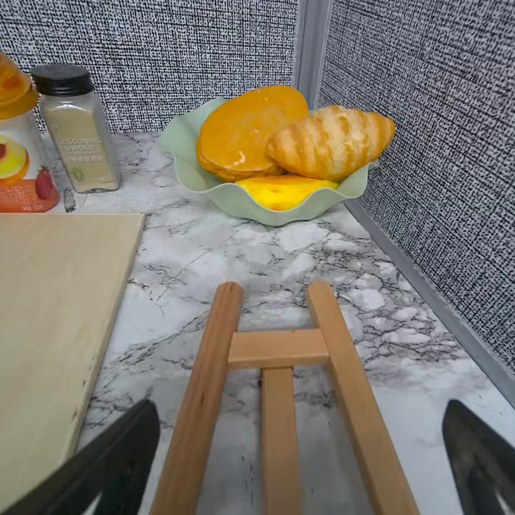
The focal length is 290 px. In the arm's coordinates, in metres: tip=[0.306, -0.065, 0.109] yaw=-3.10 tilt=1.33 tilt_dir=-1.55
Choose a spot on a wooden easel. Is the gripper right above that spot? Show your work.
Wooden easel: pixel (272, 351)
Spot straight below the gripper: (284, 494)
Gap right in the picture ~ -0.012 m
Gap up in the picture ~ 0.067 m
Picture right, in the arm's axes = (cos(yaw), sin(yaw)) = (cos(-3.10), sin(-3.10)) = (-0.999, -0.042)
Picture up, in the arm's axes = (-sin(yaw), cos(yaw)) = (0.042, -0.999)
Move = gap right * picture right + gap up * picture up = -0.012 * (-0.999, -0.042) + 0.067 * (0.042, -0.999) = (0.015, -0.066) m
New position = tip + move = (0.306, -0.065) + (0.015, -0.066) = (0.321, -0.131) m
Length of the move = sqrt(0.015**2 + (-0.066)**2) = 0.068 m
Lined up (within 0.02 m)? 0.068 >= 0.02, so no
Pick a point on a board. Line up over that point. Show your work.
Board: pixel (8, 286)
Spot straight below the gripper: (284, 494)
Gap right in the picture ~ -0.221 m
Gap up in the picture ~ 0.116 m
Picture right, in the arm's axes = (cos(yaw), sin(yaw)) = (cos(-3.10), sin(-3.10)) = (-0.999, -0.042)
Picture up, in the arm's axes = (-sin(yaw), cos(yaw)) = (0.042, -0.999)
Move = gap right * picture right + gap up * picture up = -0.221 * (-0.999, -0.042) + 0.116 * (0.042, -0.999) = (0.226, -0.107) m
New position = tip + move = (0.306, -0.065) + (0.226, -0.107) = (0.532, -0.172) m
Length of the move = sqrt(0.226**2 + (-0.107)**2) = 0.250 m
Lined up before the move (within 0.02 m)? 0.250 >= 0.02, so no
